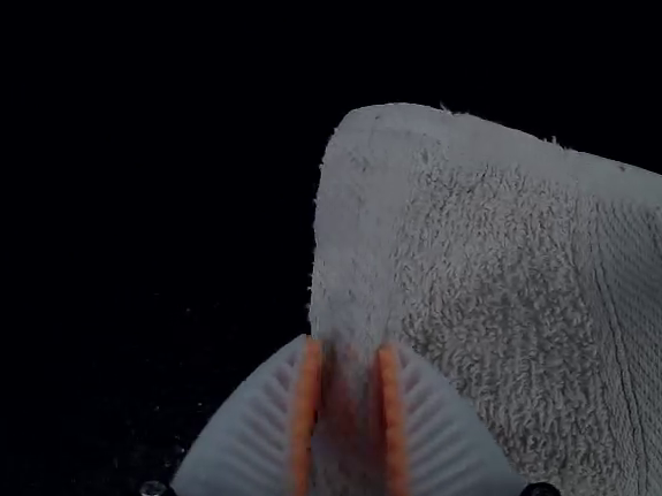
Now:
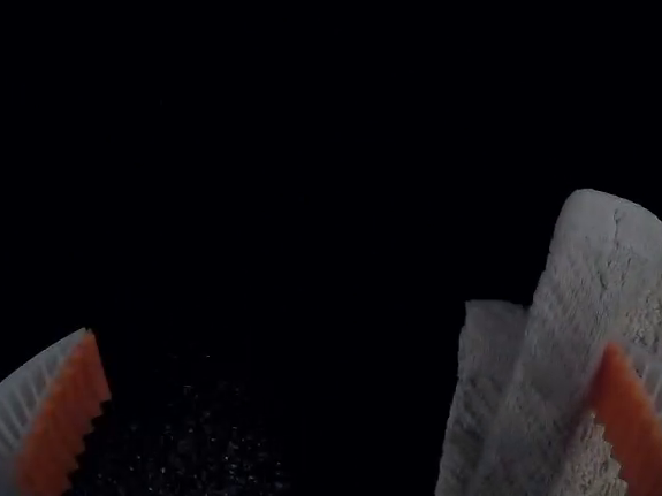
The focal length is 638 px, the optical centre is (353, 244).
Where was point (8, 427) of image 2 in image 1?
on the gripper
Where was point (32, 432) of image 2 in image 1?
on the gripper
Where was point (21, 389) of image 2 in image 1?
on the gripper
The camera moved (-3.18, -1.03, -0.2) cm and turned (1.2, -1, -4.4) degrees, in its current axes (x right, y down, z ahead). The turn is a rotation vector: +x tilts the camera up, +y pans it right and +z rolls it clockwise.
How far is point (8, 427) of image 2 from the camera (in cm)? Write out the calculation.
In image 1: it moves with the camera, so can't triangulate
Estimated depth ≈ 9.6 cm
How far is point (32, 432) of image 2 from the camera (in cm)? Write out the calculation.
In image 1: it moves with the camera, so can't triangulate
Estimated depth ≈ 9.7 cm
